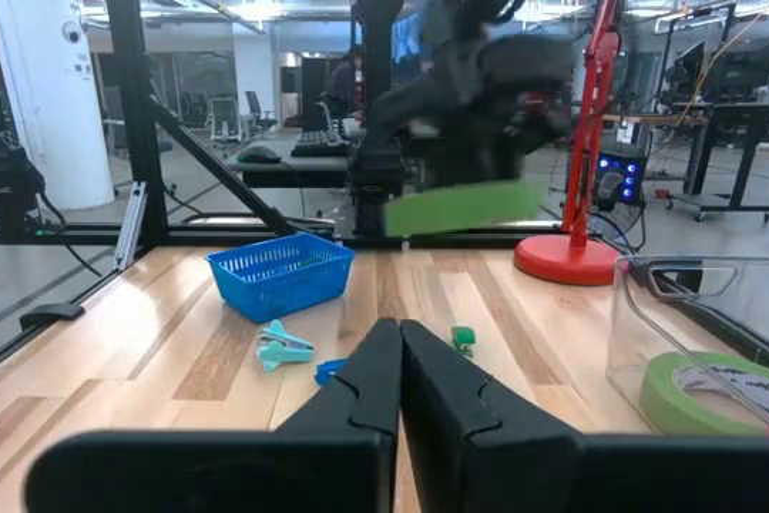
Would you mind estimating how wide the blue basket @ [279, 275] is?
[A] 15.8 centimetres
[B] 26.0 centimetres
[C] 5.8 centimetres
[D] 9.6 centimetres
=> A
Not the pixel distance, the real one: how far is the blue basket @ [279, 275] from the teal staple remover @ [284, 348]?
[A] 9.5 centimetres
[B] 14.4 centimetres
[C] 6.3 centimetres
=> A
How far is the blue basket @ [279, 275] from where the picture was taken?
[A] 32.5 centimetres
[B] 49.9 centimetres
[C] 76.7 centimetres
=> B
